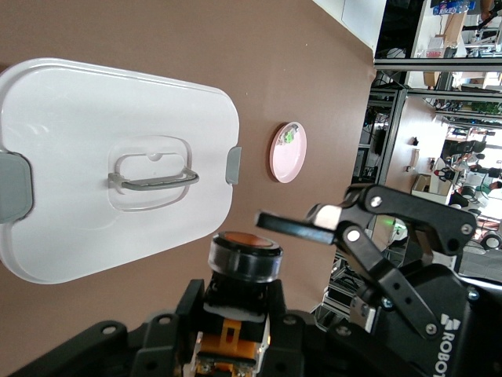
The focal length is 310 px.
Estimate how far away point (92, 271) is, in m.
0.362
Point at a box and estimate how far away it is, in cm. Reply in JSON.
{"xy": [78, 102], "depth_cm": 30.2}
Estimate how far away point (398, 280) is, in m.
0.148
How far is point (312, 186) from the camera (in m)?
1.125
